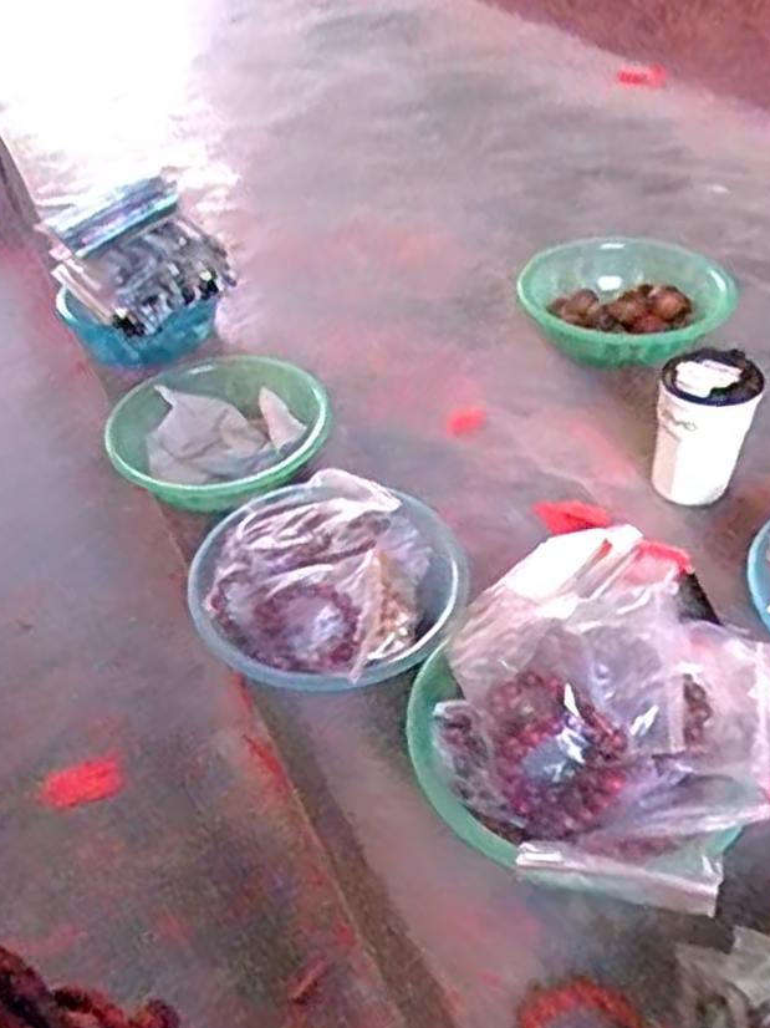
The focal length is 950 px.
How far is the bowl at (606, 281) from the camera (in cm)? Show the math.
Opposite edges: (517, 297), (738, 297)
True span ~ 26.4 cm
Span in the image = 738 - 517 = 221 px
Distance = focal length * true span / span in the image = 950 * 26.4 / 221 = 113.5 cm
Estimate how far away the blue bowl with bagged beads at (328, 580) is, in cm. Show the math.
Opposite edges: (187, 580), (469, 580)
True span ~ 24.8 cm
Span in the image = 469 - 187 = 282 px
Distance = focal length * true span / span in the image = 950 * 24.8 / 282 = 83.5 cm
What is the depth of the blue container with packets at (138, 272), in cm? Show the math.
Opposite edges: (104, 191), (174, 359)
True span ~ 22.9 cm
Span in the image = sqrt((174 - 104)**2 + (359 - 191)**2) = 182 px
Distance = focal length * true span / span in the image = 950 * 22.9 / 182 = 119.5 cm
